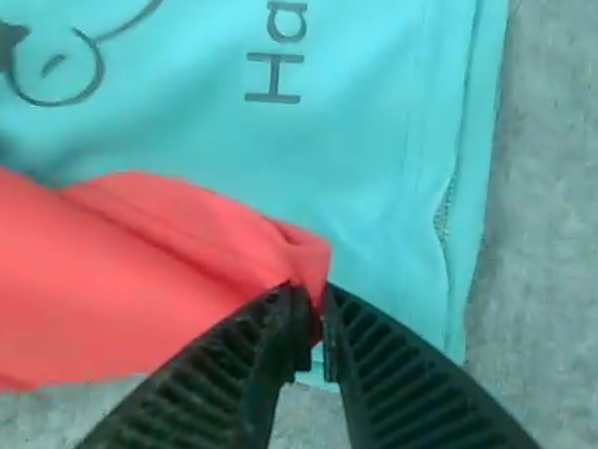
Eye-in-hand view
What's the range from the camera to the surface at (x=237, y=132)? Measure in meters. Its depth is about 0.207 m.
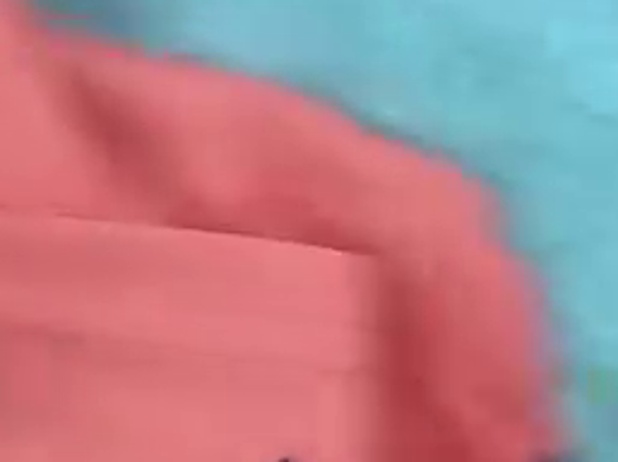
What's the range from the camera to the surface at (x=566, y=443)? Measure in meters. Its depth is about 0.178 m.
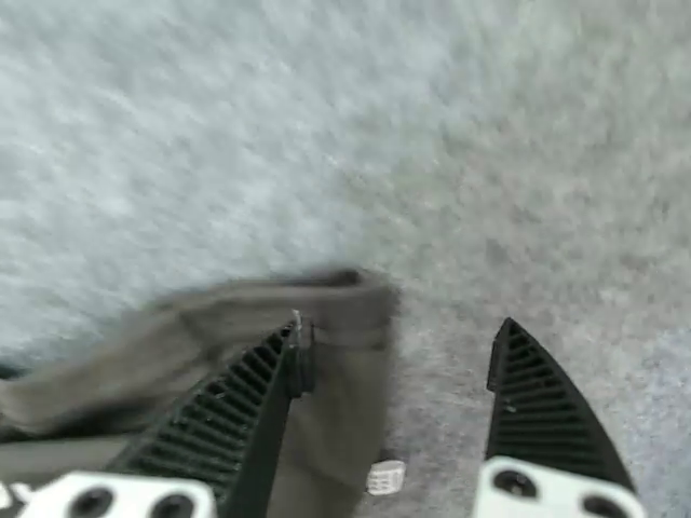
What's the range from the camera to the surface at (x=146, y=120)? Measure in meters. Its depth is about 0.122 m.
